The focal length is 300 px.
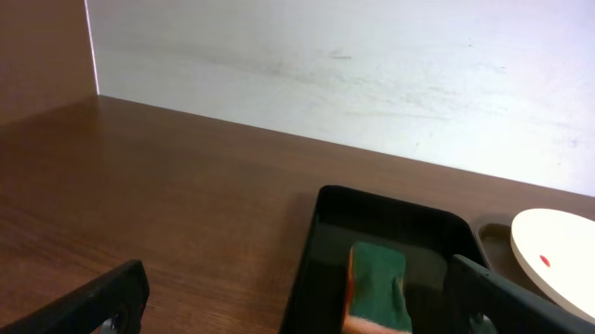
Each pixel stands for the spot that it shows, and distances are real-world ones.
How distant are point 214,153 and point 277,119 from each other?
17.5 cm

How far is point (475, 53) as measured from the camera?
0.519 m

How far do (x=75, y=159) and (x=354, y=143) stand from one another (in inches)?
19.14

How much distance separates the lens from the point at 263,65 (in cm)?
59.3

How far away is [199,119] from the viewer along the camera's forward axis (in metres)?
0.639

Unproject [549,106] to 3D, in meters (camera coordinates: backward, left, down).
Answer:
(-0.534, -0.449, -0.110)

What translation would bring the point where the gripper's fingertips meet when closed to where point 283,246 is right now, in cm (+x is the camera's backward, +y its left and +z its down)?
(-25.5, 1.7, 5.8)

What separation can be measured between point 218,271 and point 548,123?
61.9 centimetres

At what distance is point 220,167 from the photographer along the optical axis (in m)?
0.484

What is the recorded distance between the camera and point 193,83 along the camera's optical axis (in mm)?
636

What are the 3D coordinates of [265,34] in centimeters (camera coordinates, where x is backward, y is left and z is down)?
(-56.8, 6.3, -25.1)

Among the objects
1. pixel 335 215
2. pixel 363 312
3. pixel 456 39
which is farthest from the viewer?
pixel 456 39

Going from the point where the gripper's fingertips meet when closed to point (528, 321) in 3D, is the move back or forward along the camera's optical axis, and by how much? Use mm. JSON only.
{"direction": "back", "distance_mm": 33}

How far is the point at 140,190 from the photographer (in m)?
0.400

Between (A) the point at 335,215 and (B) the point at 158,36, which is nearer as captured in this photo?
(A) the point at 335,215

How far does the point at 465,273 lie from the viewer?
0.279 feet

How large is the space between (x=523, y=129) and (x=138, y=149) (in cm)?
69.0

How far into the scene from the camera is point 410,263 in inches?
13.84

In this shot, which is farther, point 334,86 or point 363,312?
point 334,86

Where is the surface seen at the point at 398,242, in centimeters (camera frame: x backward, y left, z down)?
(-37.9, -12.5, 9.5)

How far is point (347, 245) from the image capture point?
0.363m

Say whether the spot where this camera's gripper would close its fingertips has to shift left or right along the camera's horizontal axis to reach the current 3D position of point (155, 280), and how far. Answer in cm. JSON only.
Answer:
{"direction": "left", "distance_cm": 13.5}

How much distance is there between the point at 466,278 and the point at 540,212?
0.450 meters

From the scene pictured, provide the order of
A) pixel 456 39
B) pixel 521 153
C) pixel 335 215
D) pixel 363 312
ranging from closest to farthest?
pixel 363 312 → pixel 335 215 → pixel 456 39 → pixel 521 153

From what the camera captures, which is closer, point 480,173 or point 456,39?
point 456,39

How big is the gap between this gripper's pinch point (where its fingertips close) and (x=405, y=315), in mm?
212
